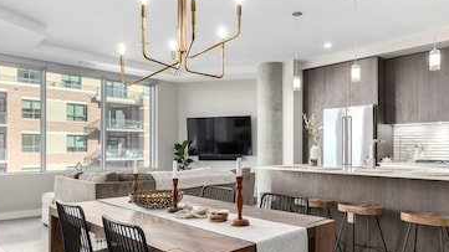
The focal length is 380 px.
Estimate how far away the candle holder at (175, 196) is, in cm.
261.5
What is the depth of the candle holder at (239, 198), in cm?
212.1
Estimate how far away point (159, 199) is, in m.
2.684
